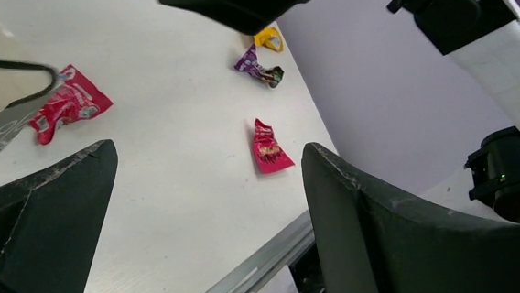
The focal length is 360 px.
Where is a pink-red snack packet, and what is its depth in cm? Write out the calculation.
Pixel: (77, 101)
Endpoints: (38, 140), (91, 83)
Apparent size = √((91 − 38)² + (140 − 83)²) = 78 px
Physical size ≈ 9.8 cm
Distance from the camera = focal length × physical size ÷ apparent size = 360 × 9.8 ÷ 78 = 45.2 cm
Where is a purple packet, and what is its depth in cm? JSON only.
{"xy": [248, 64], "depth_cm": 70.1}
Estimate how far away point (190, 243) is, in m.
0.502
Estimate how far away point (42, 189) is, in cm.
9.2
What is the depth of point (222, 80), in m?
0.676
